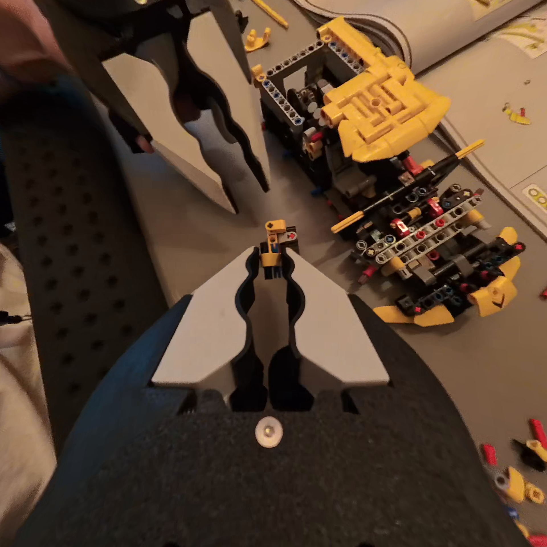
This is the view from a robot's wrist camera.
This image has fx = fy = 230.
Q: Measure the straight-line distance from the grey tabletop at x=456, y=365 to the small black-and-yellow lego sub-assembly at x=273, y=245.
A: 0.153 m.
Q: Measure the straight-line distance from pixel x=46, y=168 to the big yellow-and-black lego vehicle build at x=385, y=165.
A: 0.298 m.
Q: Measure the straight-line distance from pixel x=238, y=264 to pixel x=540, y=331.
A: 0.215 m.
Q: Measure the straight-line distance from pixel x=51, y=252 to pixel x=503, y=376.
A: 0.355 m.
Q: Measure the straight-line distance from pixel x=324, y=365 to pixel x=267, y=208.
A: 0.165 m.
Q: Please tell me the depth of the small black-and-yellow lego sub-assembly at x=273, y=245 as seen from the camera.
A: 0.152 m.
